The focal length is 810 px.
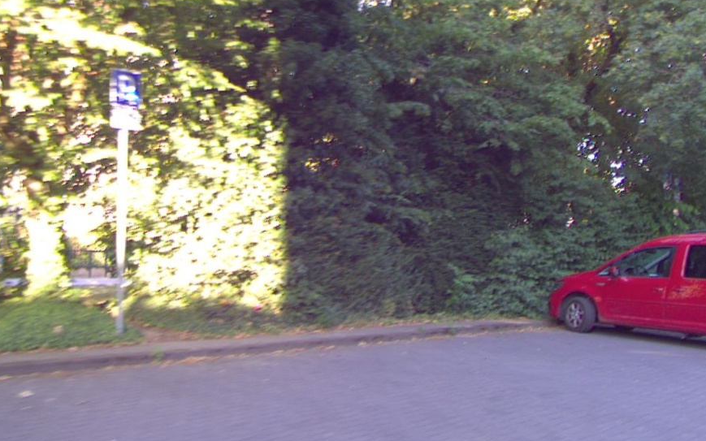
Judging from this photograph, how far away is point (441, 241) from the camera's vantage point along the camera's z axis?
48.4ft

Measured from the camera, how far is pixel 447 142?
15.1 meters

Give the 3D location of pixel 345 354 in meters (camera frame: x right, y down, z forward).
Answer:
(-0.10, 1.62, 10.22)

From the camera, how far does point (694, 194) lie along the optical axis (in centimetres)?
2366

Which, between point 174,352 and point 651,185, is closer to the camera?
point 174,352

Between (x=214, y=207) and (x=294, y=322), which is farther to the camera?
(x=294, y=322)

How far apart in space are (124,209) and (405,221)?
214 inches

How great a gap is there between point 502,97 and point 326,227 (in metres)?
5.42

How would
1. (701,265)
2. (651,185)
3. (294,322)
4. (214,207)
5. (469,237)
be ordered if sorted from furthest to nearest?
(651,185) → (469,237) → (701,265) → (294,322) → (214,207)

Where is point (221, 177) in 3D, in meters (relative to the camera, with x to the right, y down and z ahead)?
(-1.76, -0.56, 10.72)

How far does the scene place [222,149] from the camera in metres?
11.5

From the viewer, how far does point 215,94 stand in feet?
36.3

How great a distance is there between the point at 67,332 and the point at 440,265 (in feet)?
25.5

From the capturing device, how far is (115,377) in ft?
25.0

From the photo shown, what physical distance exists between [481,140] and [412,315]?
148 inches

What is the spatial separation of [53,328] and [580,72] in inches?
560

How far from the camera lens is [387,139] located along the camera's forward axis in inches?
514

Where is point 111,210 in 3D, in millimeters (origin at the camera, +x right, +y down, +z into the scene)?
(-3955, -168, 12878)

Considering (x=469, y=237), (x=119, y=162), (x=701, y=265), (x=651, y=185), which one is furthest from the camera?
(x=651, y=185)

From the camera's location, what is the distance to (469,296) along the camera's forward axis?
1542cm

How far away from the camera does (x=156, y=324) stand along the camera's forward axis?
10751 mm

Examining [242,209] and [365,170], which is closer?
[242,209]

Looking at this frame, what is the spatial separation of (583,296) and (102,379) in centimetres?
991
